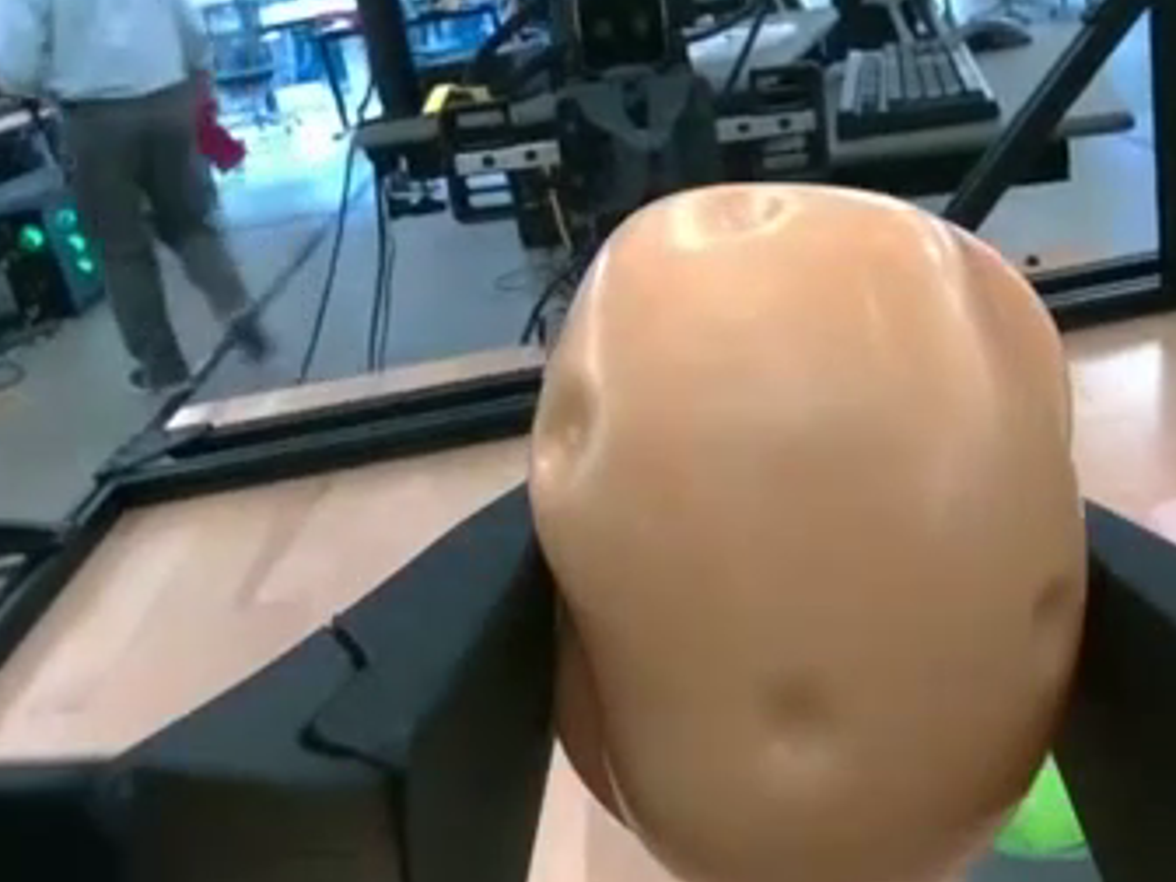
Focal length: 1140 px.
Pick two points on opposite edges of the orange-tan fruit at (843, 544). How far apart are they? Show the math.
True size ~ 4.0 cm
Endpoints: (553, 577), (1082, 518)
Size in the image = sqrt((1082 - 553)**2 + (577 - 518)**2) = 532 px
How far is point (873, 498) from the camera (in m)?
0.077
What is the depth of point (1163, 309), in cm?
76.5
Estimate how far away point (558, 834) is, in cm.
40.4
